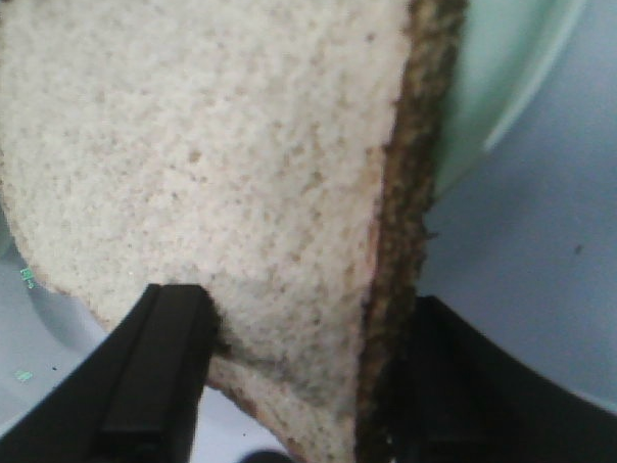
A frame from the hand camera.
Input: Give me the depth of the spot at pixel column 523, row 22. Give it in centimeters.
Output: about 8 cm
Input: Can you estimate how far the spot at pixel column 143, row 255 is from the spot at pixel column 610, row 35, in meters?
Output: about 0.11 m
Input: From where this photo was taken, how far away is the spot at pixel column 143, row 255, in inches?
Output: about 5 in
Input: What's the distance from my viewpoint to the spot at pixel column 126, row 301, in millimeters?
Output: about 134 mm
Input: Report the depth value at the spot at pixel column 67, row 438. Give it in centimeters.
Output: about 7 cm
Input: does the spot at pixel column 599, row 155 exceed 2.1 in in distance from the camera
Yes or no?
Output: yes
